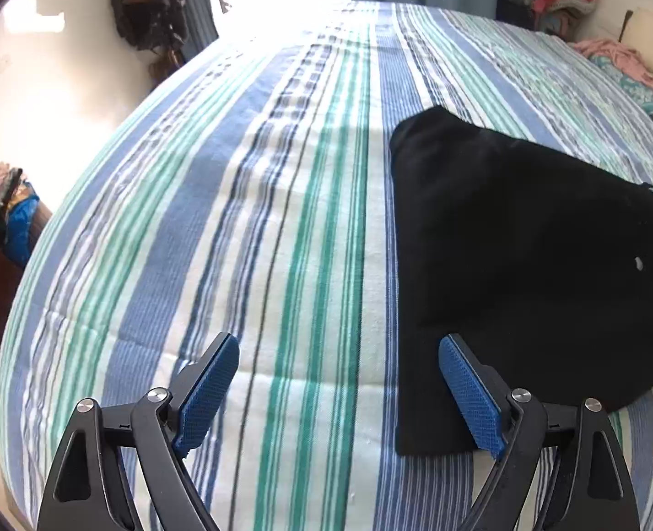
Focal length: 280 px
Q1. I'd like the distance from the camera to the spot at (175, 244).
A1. That's 20.6 cm.

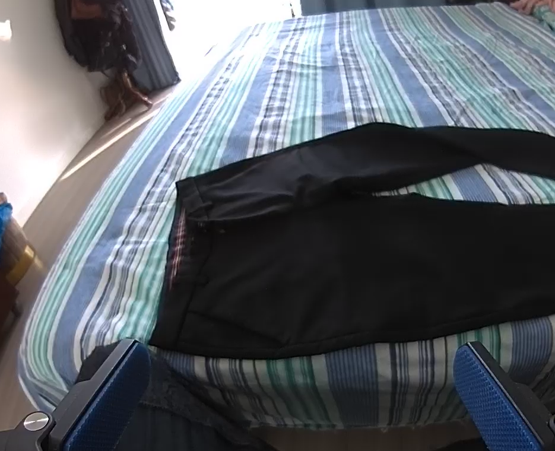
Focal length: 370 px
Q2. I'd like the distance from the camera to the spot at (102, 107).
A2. That's 258.3 cm.

